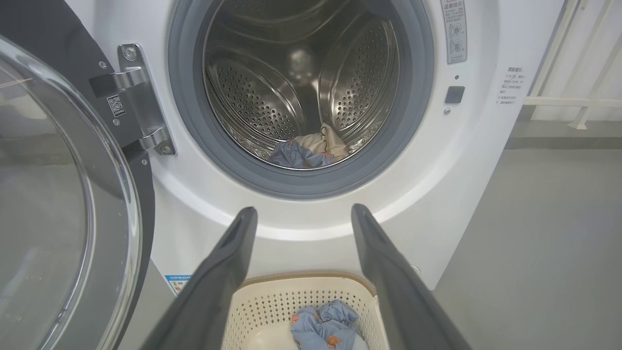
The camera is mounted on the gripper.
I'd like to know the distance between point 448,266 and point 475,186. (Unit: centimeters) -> 31.4cm
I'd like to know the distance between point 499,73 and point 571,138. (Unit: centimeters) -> 131.6cm
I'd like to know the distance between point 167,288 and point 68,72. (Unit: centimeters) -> 43.5cm
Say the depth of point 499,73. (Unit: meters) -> 0.278m
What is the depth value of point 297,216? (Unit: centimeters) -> 40.9cm
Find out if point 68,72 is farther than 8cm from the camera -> Yes
